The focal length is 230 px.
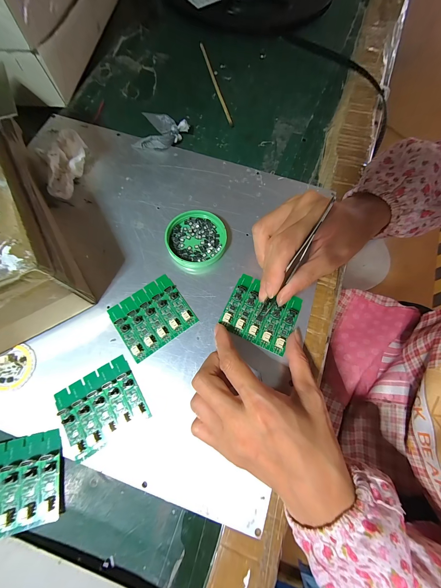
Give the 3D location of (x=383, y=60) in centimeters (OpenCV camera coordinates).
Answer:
(25.3, -36.2, 35.1)

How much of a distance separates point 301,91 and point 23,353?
1.610 feet

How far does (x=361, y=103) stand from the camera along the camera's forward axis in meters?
0.324

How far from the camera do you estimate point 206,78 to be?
1.099ft

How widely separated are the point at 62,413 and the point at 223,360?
0.485ft

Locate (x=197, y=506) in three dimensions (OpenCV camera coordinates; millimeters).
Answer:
(-18, 169, 180)

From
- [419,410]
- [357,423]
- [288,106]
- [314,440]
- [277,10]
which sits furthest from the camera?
[277,10]

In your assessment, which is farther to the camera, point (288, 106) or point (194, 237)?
point (288, 106)

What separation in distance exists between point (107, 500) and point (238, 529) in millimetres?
107

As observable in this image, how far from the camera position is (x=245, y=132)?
1.022 ft

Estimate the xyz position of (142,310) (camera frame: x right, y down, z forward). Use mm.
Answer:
(-78, 17, 225)

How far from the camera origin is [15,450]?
0.613 feet

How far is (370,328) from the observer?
335mm

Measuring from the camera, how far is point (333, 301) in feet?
0.773

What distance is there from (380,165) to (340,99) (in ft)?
0.559

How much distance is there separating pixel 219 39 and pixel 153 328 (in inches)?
18.52

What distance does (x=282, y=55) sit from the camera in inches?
14.34

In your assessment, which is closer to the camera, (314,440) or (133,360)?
(314,440)

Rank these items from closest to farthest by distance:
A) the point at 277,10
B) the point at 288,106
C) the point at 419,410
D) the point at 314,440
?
the point at 314,440 < the point at 419,410 < the point at 288,106 < the point at 277,10

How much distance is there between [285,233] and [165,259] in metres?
0.133

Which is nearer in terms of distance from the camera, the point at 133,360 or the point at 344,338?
the point at 133,360

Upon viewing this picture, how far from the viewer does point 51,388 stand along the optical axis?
205 mm

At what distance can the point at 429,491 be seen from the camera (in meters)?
0.204
